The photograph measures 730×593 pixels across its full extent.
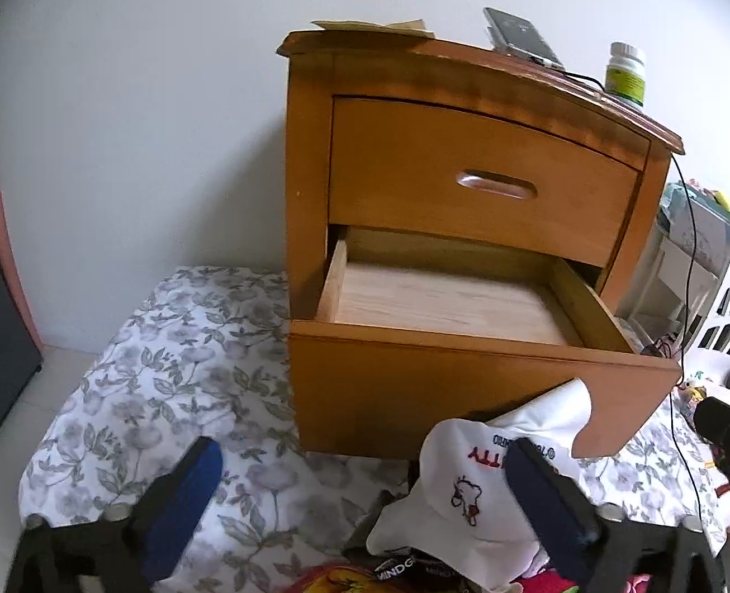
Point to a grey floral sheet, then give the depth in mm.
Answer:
[167, 378], 514 mm

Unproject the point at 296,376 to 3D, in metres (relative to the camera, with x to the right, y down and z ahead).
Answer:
(-0.052, 0.060, 0.252)

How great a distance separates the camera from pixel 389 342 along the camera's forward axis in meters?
0.232

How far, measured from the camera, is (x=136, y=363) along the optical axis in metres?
0.533

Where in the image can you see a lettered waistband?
(407, 565)

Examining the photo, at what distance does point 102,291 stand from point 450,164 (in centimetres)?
117.1

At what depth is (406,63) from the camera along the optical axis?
0.284m

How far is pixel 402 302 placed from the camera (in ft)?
1.473

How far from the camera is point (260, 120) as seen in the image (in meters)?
0.675

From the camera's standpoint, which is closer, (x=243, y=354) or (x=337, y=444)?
(x=337, y=444)

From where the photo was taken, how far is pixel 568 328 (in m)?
0.437

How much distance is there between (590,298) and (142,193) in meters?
1.028

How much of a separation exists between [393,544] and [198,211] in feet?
2.758

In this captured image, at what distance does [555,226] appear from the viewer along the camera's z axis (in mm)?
375

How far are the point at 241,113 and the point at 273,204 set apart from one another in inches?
9.43

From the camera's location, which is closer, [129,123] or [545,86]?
[545,86]

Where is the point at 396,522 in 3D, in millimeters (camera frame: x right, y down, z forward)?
(29, 200, 258)

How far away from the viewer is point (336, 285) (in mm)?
372

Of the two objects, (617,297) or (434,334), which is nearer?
(434,334)
